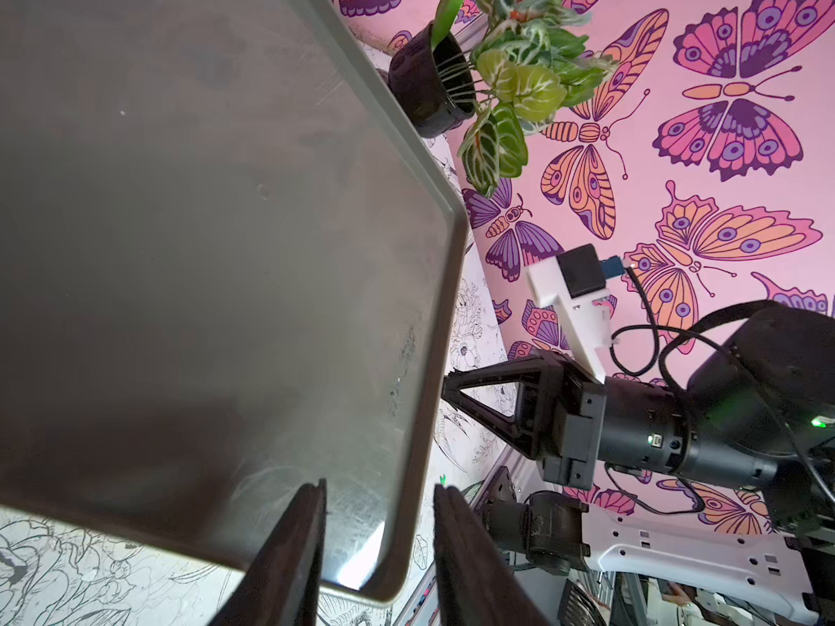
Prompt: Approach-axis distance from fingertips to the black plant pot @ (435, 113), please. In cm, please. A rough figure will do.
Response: 34 cm

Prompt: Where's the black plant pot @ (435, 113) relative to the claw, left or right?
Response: right

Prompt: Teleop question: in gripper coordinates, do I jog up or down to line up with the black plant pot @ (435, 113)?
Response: up

